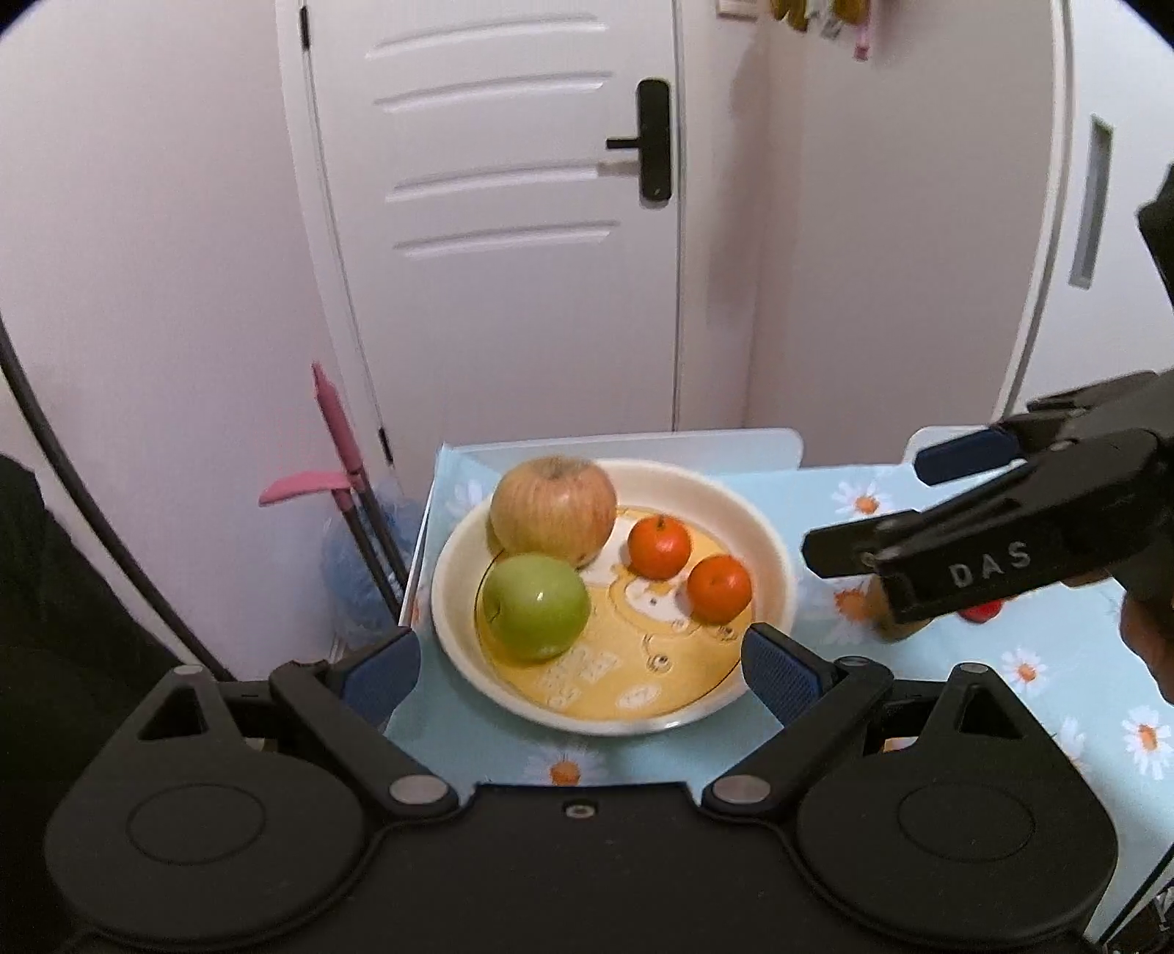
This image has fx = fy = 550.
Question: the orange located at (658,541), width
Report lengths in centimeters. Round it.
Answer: 4 cm

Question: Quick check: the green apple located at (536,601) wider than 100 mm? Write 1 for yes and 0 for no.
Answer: 0

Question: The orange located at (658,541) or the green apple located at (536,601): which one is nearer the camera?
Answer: the green apple

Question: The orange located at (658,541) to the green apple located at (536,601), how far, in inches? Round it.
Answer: 4 in

